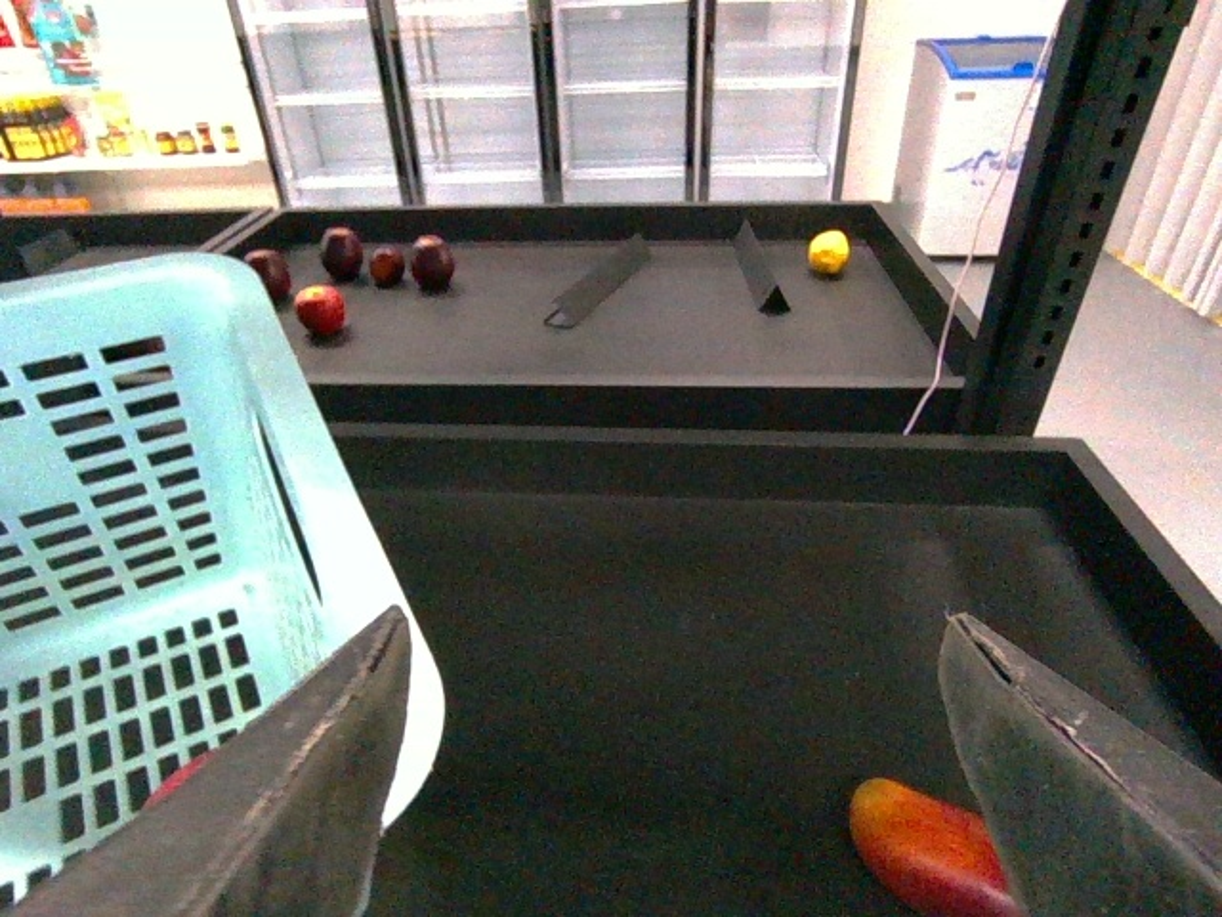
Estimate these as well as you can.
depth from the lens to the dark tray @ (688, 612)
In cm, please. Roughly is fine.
Roughly 66 centimetres
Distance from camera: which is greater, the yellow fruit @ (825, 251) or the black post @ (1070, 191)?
The yellow fruit
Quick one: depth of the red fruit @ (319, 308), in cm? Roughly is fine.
Roughly 110 centimetres
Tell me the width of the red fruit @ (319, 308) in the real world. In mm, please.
Roughly 71 millimetres
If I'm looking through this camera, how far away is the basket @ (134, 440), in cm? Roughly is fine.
Roughly 37 centimetres
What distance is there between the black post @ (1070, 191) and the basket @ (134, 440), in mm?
Roughly 707 millimetres
